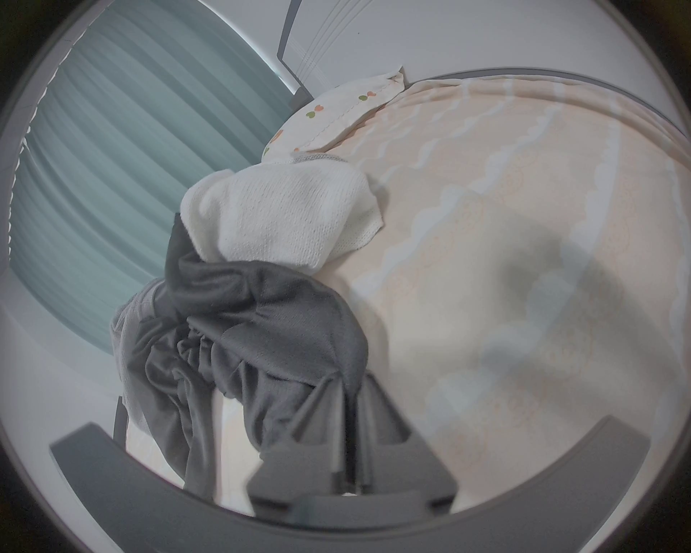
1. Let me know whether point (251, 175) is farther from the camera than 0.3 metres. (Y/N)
N
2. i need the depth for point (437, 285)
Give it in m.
0.087 metres
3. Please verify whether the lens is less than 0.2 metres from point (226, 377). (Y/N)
Y
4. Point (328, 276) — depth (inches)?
5.5 inches
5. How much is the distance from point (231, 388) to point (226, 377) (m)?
0.009 metres
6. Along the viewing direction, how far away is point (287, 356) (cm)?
9.9 centimetres
